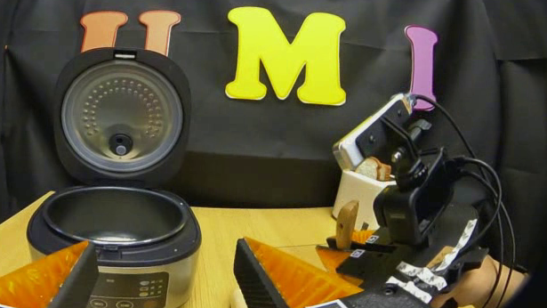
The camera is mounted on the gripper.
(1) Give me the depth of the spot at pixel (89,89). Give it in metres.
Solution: 0.337 m
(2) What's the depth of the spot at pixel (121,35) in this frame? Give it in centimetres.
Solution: 64.3 cm
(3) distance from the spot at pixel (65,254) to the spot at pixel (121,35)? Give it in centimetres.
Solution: 76.7 cm
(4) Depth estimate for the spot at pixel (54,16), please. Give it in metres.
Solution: 0.577 m
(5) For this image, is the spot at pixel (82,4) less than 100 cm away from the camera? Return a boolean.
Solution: true
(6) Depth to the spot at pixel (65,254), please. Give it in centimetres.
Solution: 10.2 cm
